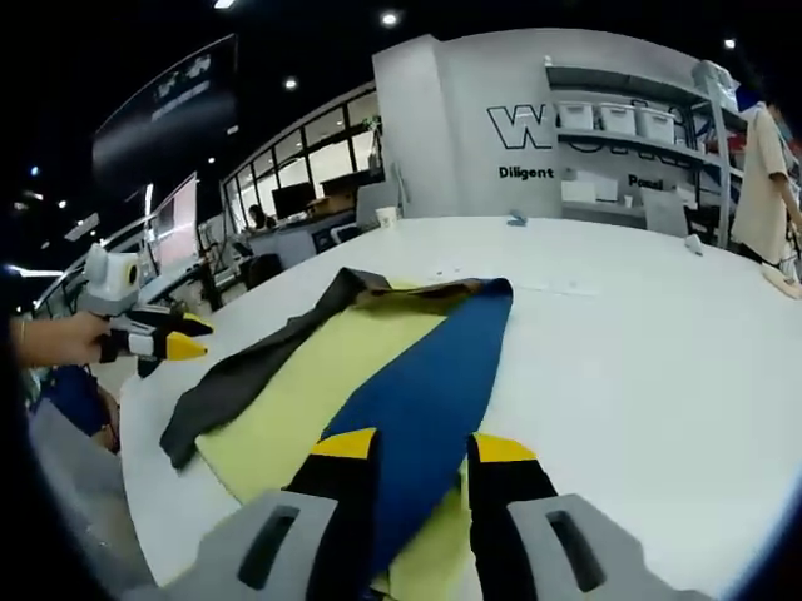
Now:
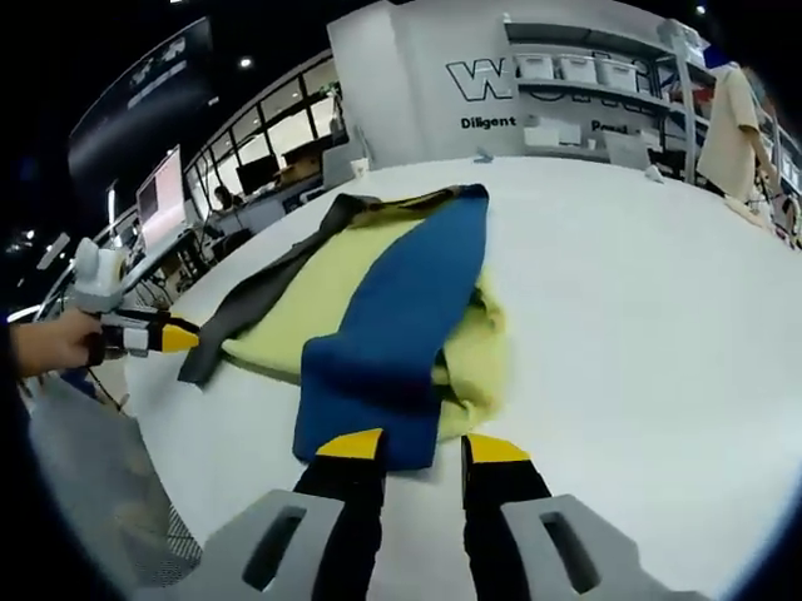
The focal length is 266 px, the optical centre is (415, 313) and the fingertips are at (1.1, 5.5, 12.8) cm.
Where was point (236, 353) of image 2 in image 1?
[207, 457]
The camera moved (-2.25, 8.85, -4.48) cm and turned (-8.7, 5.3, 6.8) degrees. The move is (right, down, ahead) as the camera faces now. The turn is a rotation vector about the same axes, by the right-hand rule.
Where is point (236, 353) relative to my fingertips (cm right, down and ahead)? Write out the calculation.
Same point in image 1: (207, 457)
Lens distortion: too large to triangulate
Depth ≈ 20.8 cm
Right of the camera ≈ -17.0 cm
Down from the camera ≈ 3.8 cm
Offset = (right, down, depth) - fingertips = (-17.0, 3.8, 20.8) - (1.1, 5.5, 12.8) = (-18.1, -1.7, 8.0) cm
Between the fingers? no
